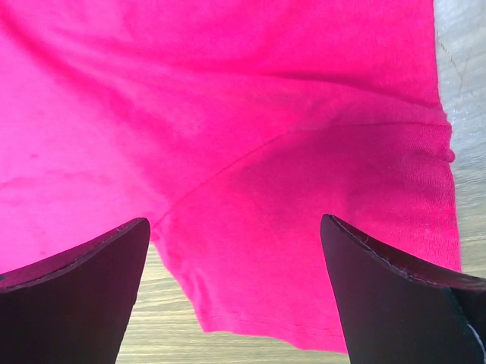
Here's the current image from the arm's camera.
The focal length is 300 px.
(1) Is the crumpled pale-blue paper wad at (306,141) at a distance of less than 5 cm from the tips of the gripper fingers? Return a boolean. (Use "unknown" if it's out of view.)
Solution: unknown
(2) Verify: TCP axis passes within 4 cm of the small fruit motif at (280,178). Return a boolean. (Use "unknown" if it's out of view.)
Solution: unknown
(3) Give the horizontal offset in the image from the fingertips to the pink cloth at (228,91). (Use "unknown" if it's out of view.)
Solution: It's 0.4 cm to the left.
